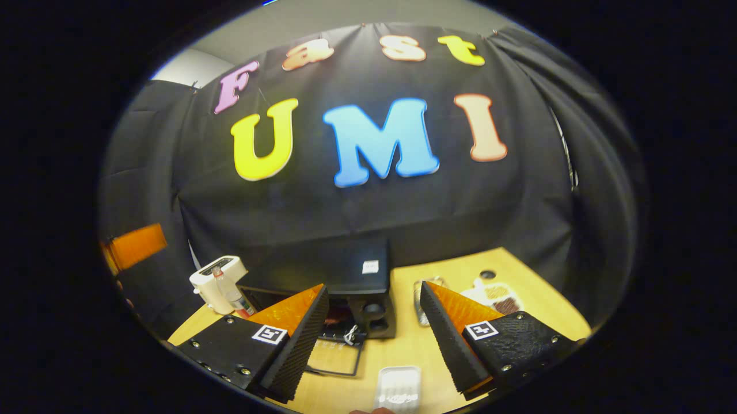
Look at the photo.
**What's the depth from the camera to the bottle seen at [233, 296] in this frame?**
34.6 cm.

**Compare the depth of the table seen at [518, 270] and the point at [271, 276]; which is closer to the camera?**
The point at [271, 276].

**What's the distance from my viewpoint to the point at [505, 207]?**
54.0 cm.

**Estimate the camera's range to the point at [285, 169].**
55.1 cm.

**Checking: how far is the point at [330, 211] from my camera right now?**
57.6 cm.

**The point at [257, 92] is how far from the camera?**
48.9 cm.

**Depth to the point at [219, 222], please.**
59.6 cm.

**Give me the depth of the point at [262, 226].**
59.3 cm.

